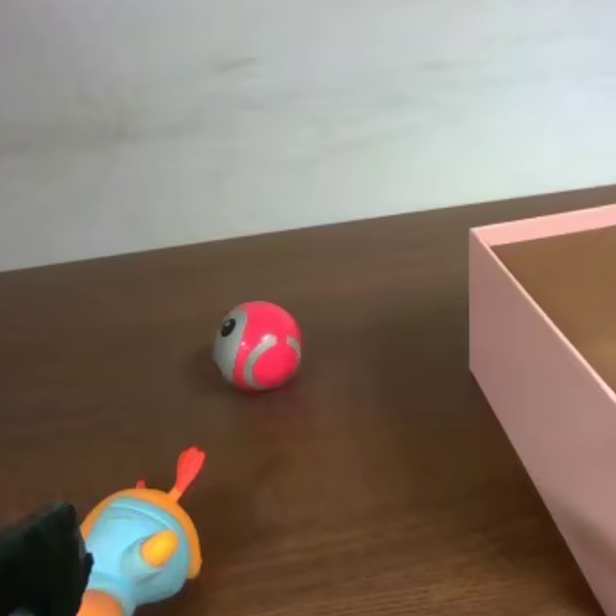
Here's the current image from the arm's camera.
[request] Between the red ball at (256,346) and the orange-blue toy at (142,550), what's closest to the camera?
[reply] The nearer one is the orange-blue toy.
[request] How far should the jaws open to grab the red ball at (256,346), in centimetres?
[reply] I'd say 5.8 centimetres.
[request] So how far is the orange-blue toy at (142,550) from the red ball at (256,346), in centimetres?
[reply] Straight line: 15.5 centimetres.
